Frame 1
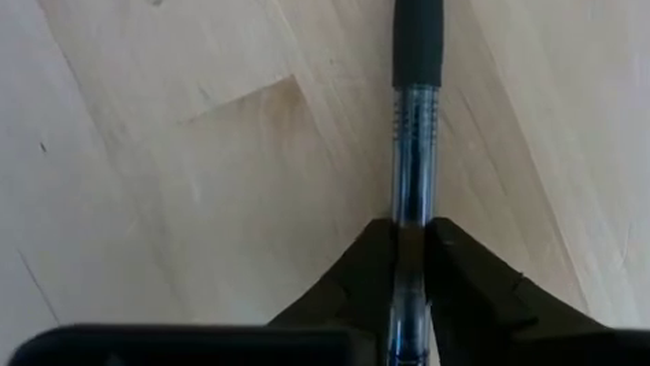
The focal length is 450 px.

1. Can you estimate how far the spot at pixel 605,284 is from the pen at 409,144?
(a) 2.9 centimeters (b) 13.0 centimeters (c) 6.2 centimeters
(c) 6.2 centimeters
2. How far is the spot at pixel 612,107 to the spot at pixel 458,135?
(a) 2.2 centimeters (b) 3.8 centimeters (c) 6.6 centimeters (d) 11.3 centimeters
(b) 3.8 centimeters
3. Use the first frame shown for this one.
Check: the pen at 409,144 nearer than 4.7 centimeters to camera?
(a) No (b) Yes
(a) No
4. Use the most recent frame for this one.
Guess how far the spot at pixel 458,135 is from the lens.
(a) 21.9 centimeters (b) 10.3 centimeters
(b) 10.3 centimeters
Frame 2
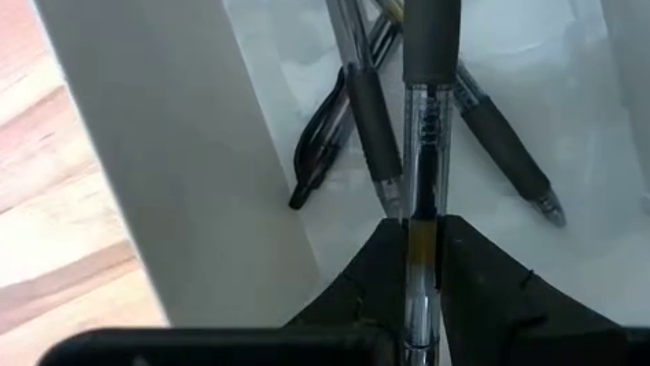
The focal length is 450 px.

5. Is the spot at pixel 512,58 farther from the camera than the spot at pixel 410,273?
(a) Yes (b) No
(a) Yes
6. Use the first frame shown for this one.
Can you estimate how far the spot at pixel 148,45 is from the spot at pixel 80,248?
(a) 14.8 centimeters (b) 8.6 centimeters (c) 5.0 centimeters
(c) 5.0 centimeters
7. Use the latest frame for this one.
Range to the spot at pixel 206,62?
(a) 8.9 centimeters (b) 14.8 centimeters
(b) 14.8 centimeters
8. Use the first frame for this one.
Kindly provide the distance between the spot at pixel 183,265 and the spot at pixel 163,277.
0.5 centimeters
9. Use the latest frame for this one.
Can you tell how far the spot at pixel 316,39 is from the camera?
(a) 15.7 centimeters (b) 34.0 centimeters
(a) 15.7 centimeters
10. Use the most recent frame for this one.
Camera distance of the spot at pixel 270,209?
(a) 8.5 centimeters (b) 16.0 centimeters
(b) 16.0 centimeters
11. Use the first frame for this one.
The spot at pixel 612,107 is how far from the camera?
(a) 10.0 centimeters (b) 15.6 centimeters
(a) 10.0 centimeters
